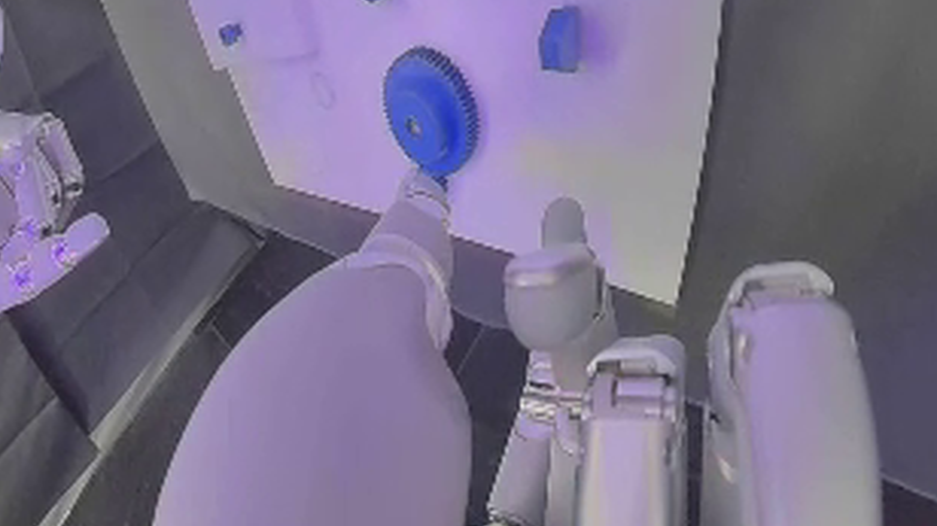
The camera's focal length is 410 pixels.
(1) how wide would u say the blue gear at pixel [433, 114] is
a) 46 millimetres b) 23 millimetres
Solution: a
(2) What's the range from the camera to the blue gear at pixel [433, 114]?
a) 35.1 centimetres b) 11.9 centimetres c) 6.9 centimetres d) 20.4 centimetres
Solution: d
